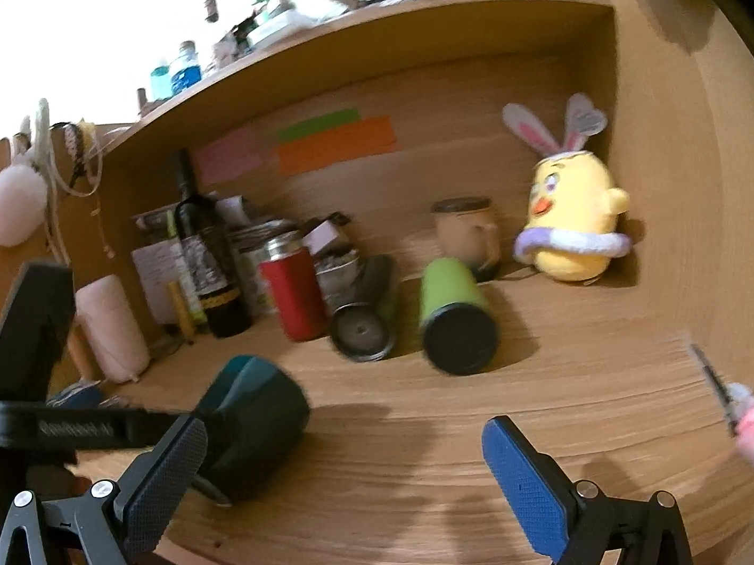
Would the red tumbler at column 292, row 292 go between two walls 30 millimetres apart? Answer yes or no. No
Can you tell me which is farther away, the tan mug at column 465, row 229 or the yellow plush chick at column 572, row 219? tan mug
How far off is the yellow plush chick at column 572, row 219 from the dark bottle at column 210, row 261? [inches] 18.9
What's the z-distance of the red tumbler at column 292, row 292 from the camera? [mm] 377
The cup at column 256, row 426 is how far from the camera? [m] 0.187
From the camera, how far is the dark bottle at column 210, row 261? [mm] 435
